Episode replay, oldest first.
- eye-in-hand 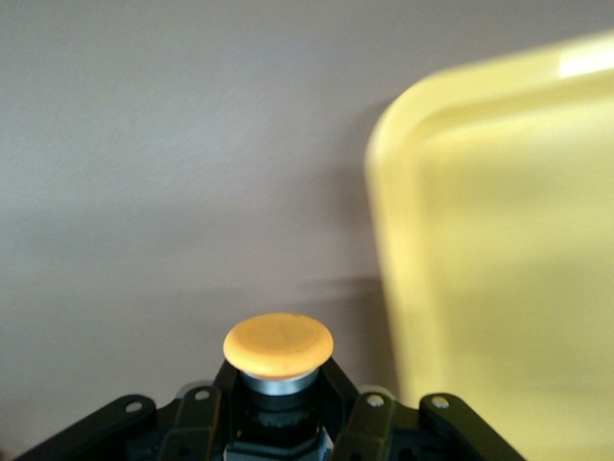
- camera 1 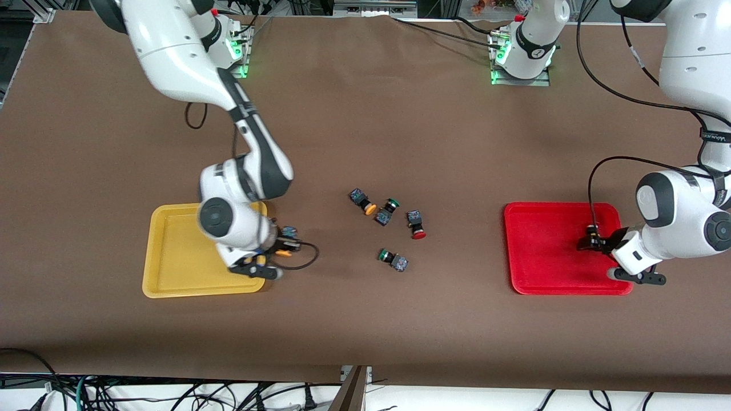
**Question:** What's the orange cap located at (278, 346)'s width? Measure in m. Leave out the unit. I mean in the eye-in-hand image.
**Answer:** 0.039

